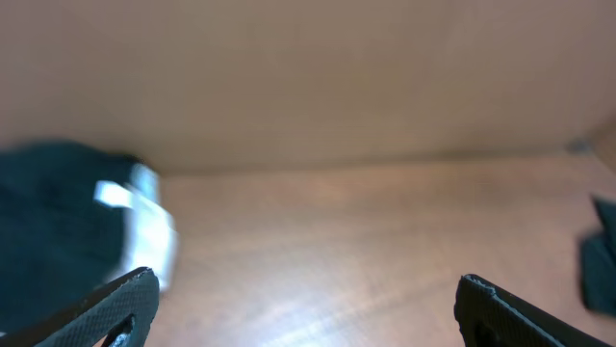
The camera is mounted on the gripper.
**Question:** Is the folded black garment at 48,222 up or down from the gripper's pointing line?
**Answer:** Down.

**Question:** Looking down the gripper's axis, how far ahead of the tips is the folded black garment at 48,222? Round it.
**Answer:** 22 cm.

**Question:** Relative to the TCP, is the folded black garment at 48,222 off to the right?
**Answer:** No.

